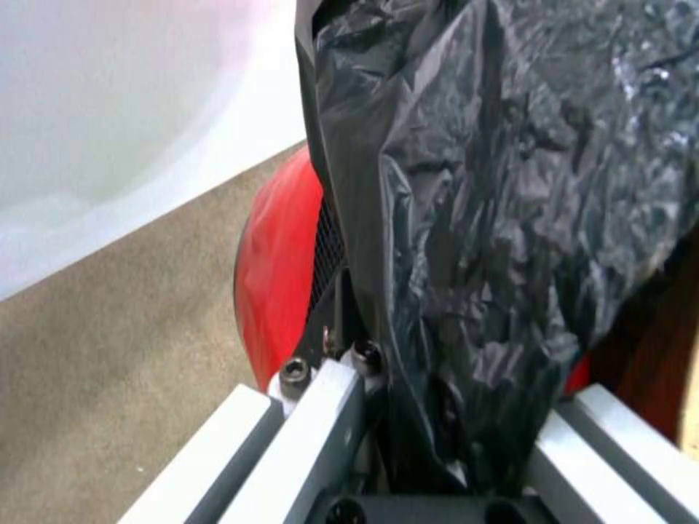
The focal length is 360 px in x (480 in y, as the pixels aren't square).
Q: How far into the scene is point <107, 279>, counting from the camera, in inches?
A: about 19.0 inches
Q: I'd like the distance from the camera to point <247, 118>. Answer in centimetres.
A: about 51.4 centimetres
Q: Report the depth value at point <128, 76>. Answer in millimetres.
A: about 285 millimetres
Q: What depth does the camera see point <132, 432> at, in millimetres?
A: about 446 millimetres
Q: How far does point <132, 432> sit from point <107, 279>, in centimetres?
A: about 15.8 centimetres
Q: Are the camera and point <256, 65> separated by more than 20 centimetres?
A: yes
